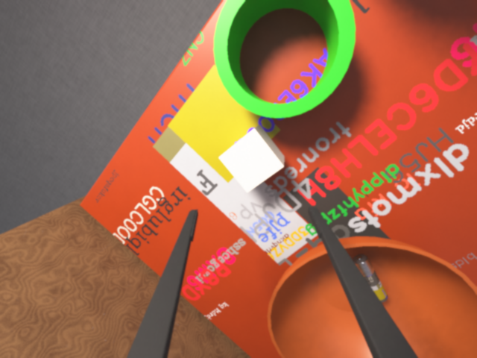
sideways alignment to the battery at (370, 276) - right 121 mm
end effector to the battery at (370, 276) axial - 34 mm
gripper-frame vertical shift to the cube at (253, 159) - up 4 mm
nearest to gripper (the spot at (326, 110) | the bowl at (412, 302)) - the spot at (326, 110)
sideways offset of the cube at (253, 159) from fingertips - right 5 mm
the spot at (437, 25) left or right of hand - right
